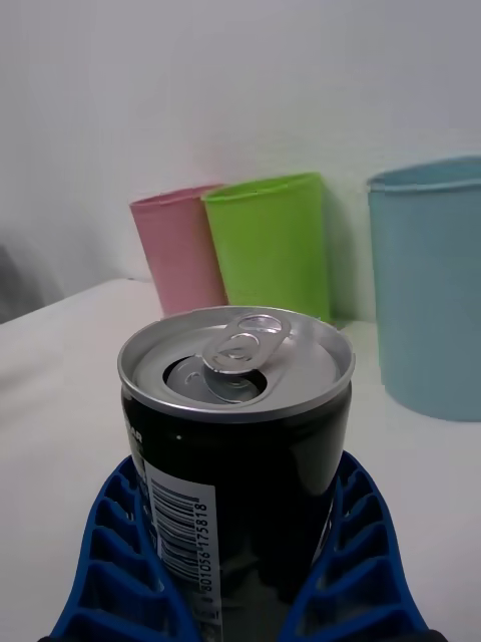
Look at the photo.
1. Give a pixel on a green bin, and its distance along the optical axis in cm.
[272, 246], 48.0 cm
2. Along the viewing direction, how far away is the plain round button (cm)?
I don't see the plain round button anywhere in the frame.
3. Find the distance between the light blue bin and the camera. [cm]
33.0 cm
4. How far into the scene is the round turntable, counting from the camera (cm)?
No round turntable in view, so I can't say.
5. Please verify whether the lens is less than 85 cm from the spot at pixel [317, 88].
Yes
